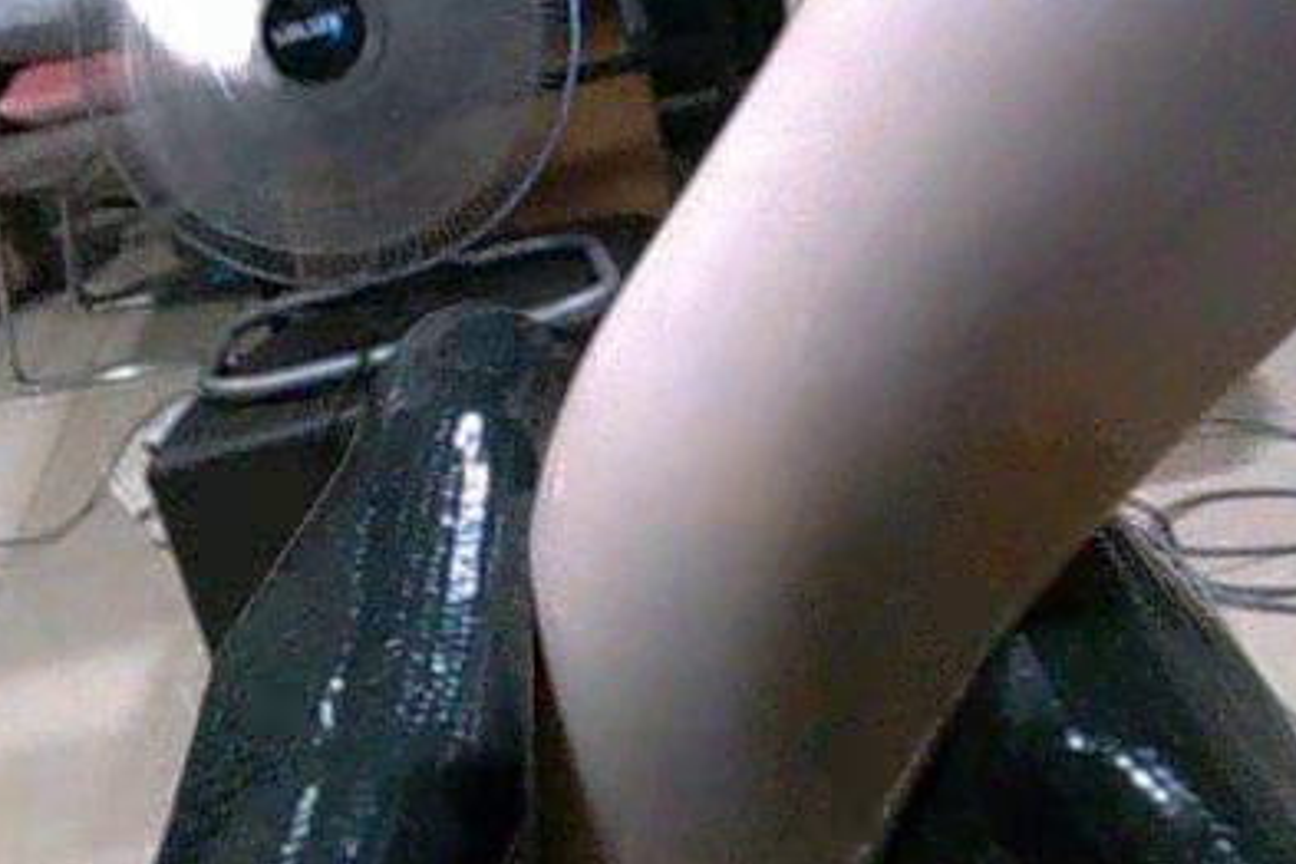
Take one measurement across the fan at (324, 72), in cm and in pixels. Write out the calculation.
Physical size ~ 41.0 cm
Edge pixels: (99, 132), (578, 6)
Size in pixels = sqrt((578 - 99)**2 + (132 - 6)**2) = 495 px
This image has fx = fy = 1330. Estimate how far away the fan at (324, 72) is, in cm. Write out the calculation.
Distance from the camera = focal length * physical size / size in pixels = 1330 * 41.0 / 495 = 110.2 cm
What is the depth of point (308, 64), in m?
1.080
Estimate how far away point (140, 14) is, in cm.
109.5
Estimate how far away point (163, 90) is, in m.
1.092
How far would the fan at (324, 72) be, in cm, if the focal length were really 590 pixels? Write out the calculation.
Distance from the camera = focal length * physical size / size in pixels = 590 * 41.0 / 495 = 48.9 cm
